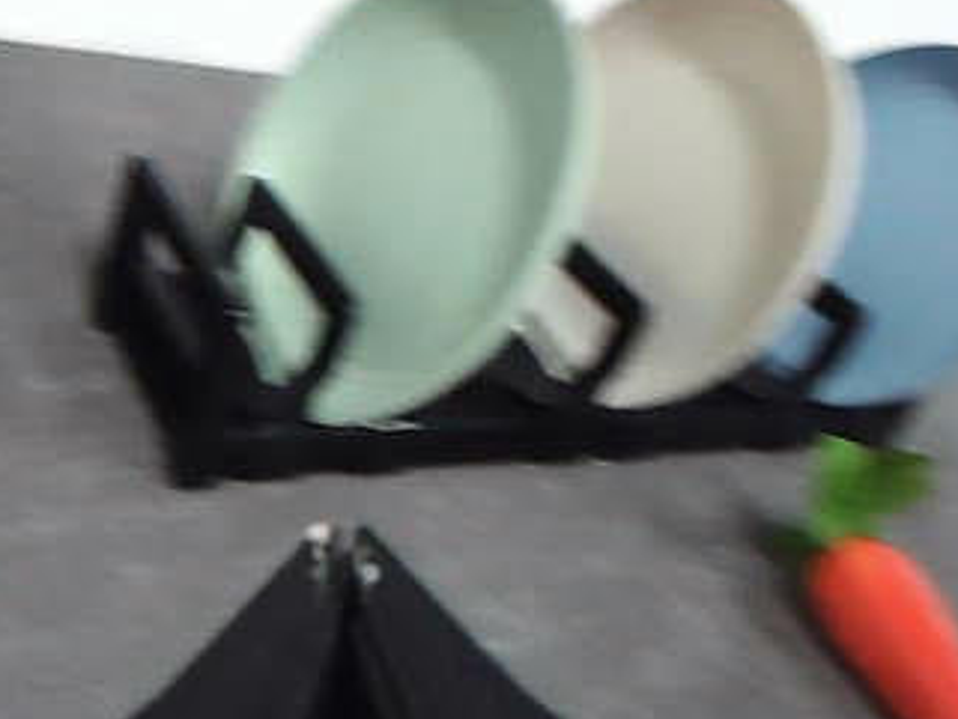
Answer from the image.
Q: If the carrot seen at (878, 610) were slid straight up to the top edge of the photo, would it still be in the right half?
A: yes
Q: Suppose the carrot gets bumped leftward in the photo. Does that move it toward the centre?
A: yes
Q: Would cropping away the right half of the photo leave the part of the rack seen at (171, 305) in it?
A: yes
